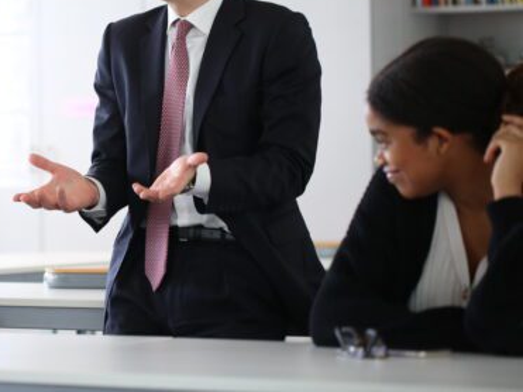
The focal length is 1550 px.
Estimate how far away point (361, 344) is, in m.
2.62
